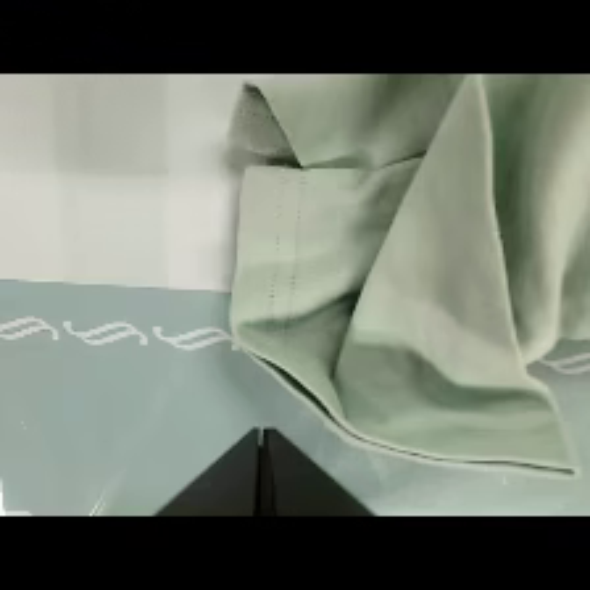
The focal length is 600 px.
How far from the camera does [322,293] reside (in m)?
0.232

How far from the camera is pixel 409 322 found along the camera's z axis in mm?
227

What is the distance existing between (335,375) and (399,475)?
0.058m

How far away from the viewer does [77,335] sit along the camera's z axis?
0.825ft

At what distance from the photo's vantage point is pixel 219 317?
0.243 m

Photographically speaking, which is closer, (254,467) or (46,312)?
(254,467)

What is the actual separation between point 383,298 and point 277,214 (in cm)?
5.1

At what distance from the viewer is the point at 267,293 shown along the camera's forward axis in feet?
0.768

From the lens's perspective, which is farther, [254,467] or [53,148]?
[53,148]

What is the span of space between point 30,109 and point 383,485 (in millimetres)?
208

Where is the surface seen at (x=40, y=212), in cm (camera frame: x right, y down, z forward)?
(-8.4, -4.5, 23.5)

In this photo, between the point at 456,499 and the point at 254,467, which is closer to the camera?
the point at 254,467

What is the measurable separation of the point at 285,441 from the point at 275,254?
79 millimetres

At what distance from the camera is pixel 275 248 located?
230mm

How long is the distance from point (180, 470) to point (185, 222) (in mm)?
110

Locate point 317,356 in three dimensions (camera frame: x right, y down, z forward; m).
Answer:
(0.024, 0.012, 0.239)

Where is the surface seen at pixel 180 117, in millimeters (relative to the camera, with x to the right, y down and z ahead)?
(-28, -77, 219)

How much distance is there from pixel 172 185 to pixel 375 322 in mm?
93

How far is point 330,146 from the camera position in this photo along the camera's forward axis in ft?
0.697

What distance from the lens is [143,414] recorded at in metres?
0.261

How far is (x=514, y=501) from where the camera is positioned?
0.849 feet
